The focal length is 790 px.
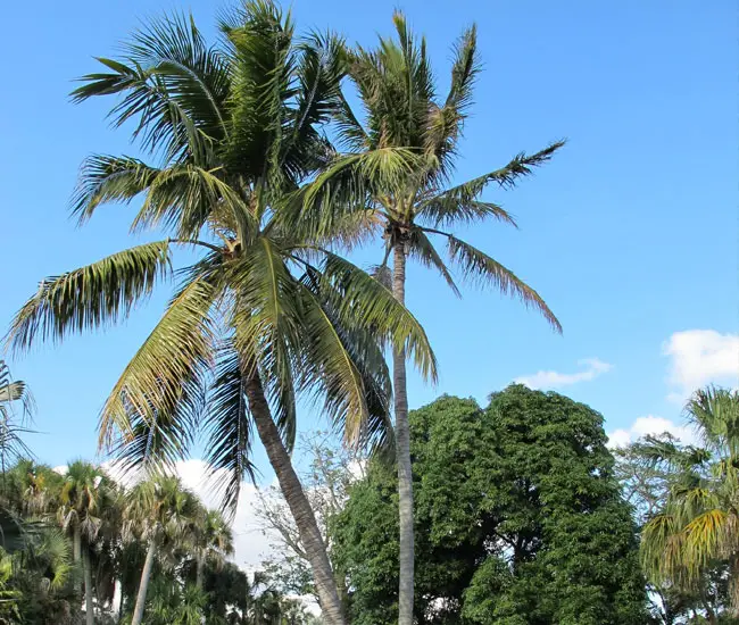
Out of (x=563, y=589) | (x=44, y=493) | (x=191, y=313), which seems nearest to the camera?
(x=191, y=313)

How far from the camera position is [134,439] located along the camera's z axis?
883 centimetres

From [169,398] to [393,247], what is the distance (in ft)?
22.0

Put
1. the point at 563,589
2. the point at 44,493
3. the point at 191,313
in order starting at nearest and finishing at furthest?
the point at 191,313, the point at 563,589, the point at 44,493

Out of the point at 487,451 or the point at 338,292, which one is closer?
the point at 338,292

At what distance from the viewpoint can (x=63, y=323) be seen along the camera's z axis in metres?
8.73

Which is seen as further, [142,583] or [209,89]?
[142,583]

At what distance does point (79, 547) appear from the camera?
2405 cm

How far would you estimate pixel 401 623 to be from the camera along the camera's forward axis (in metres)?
12.4

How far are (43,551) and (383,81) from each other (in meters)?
13.4

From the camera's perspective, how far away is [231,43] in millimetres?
9461

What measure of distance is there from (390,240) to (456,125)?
2.46 meters

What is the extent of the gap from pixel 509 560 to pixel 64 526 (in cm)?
1325

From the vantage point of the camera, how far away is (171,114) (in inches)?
354

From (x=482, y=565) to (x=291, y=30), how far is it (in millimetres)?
14154

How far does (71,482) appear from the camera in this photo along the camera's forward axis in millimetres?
24203

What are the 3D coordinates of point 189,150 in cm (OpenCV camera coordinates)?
(-220, -197, 966)

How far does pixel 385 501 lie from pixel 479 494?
99.4 inches

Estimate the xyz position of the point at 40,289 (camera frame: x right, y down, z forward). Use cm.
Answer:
(-353, -25, 851)

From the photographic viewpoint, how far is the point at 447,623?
19.8 metres

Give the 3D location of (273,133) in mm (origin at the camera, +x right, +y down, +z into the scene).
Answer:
(-1137, -2119, 9375)

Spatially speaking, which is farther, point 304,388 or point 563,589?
point 563,589

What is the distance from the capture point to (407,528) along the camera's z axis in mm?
12984
